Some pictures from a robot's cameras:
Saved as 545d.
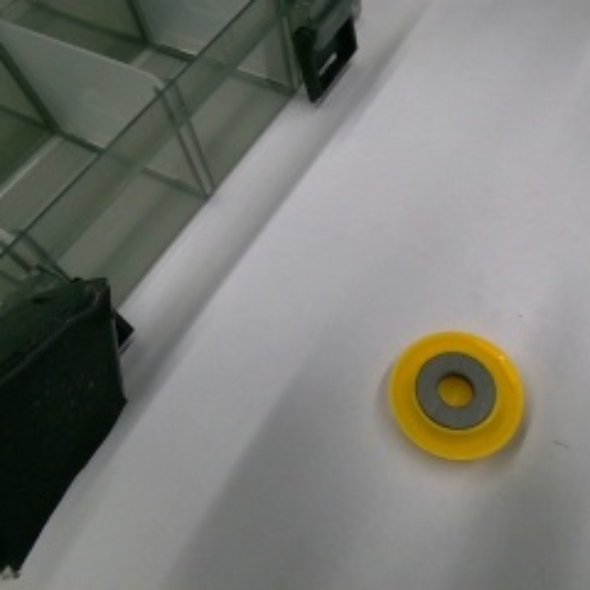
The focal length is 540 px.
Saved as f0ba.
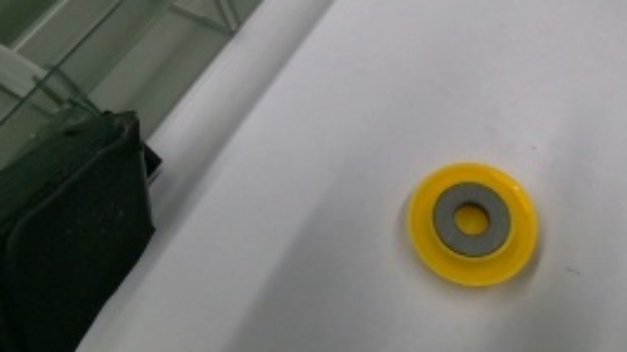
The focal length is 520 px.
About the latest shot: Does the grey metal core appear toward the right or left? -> right
